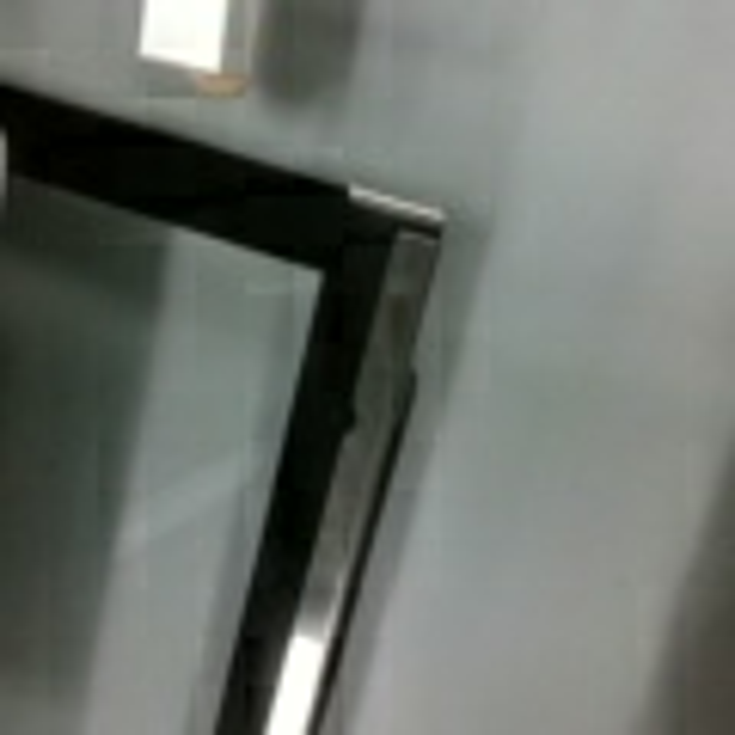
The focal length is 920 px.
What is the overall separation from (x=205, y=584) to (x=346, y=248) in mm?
154

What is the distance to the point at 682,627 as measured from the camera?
0.324 metres

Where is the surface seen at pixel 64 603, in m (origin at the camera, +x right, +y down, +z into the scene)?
(-0.125, 0.078, 0.351)

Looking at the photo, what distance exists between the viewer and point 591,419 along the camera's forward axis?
0.306m

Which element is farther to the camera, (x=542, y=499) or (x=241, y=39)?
(x=542, y=499)

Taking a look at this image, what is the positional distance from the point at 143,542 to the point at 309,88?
17.1 cm

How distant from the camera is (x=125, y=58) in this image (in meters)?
0.291

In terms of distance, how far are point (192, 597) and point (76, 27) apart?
0.648 ft

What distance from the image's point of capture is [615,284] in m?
0.292

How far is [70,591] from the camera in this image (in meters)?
0.350

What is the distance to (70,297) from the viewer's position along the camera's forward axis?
1.037ft

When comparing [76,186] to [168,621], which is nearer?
[76,186]

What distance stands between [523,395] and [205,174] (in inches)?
4.87

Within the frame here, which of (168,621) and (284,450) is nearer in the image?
(284,450)

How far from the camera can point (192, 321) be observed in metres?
0.314

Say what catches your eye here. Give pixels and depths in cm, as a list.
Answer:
- grey table (597,462): 31.1 cm

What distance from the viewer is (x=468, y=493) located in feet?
1.052

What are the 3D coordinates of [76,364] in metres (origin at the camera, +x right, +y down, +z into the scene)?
(-0.111, -0.011, 0.323)
